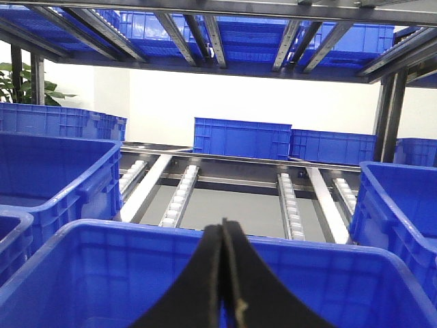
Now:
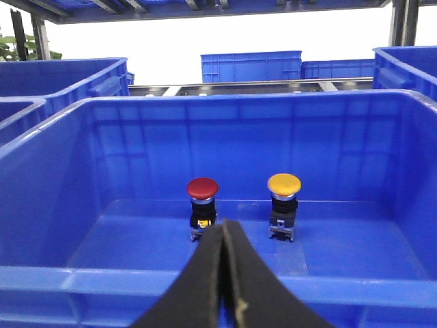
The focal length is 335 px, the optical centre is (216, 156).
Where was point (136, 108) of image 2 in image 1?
[124, 235]
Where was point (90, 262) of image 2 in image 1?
out of view
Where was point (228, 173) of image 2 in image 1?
hidden
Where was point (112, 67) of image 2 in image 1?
[105, 159]
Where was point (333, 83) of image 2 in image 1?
[320, 169]
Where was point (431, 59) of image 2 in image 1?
[414, 178]
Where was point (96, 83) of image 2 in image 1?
[87, 180]
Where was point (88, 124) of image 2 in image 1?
[73, 248]
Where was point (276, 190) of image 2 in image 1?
out of view
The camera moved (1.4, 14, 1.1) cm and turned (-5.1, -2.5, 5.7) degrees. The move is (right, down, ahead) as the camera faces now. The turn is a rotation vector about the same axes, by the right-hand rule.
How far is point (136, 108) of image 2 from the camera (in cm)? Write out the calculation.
In image 1: (124, 235)
Lens distortion: small
Corrected for the turn = (124, 235) rotated by (5.1, 2.5, -5.7) degrees = (148, 211)
Parallax in y = 211 - 108 = 103 px
Pixels from centre = 211 - 156 = 55 px
Depth = (focal length × move down - pixels from centre × move ahead) / parallax = (335 × 14 - 55 × 1.1) / 103 = (4690 - 60.5) / 103 = 4629.5 / 103 = 44.9 cm
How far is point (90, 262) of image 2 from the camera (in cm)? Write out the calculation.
In image 1: out of view, so can't triangulate
Estimated depth ≈ 40.2 cm
